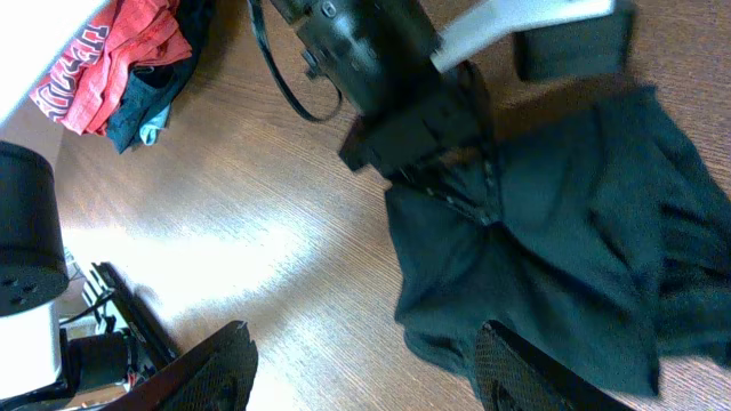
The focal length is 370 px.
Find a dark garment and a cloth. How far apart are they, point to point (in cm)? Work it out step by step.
Dark garment: pixel (572, 249), depth ≈ 20.6 cm
Cloth: pixel (155, 125), depth ≈ 52.7 cm
Offset in the image plane ≈ 43.5 cm
Depth offset = 52.7 − 20.6 = 32.1 cm
Total distance = √(offset in the image plane² + depth offset²) = √(43.5² + 32.1²) = 54.1 cm
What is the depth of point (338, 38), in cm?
15.8
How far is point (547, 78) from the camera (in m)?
0.16
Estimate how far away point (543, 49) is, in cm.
15.6
